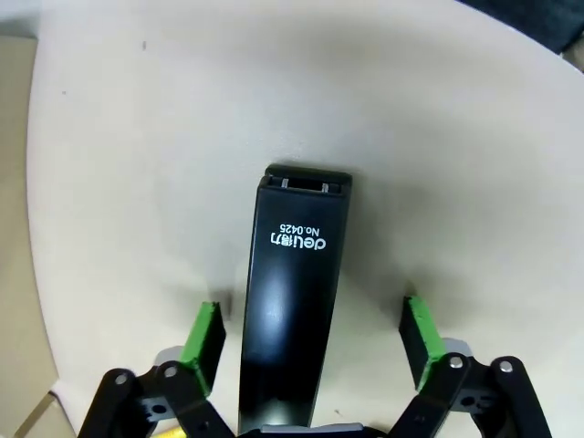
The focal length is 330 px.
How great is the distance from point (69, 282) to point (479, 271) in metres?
0.212

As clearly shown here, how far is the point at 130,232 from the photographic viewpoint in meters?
0.142

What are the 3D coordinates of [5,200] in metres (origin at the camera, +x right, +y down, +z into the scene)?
(-0.153, -0.014, 0.129)

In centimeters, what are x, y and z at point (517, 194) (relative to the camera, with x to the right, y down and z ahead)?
(9.6, -1.3, 11.8)

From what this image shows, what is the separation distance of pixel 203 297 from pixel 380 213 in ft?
0.289

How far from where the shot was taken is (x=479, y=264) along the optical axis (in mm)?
129

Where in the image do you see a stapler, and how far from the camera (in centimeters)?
[296,273], 10.7 centimeters

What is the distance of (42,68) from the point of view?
0.396 ft

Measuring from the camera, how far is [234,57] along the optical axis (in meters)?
0.114

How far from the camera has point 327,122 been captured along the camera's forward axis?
0.389 ft

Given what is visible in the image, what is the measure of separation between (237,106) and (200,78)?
19mm

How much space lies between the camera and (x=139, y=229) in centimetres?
14.1

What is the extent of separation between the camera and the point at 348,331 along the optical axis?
14.7 cm

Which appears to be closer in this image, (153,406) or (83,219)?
(153,406)

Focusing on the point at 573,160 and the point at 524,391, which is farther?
the point at 573,160

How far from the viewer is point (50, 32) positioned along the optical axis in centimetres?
11.4

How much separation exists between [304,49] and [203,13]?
4.3 cm
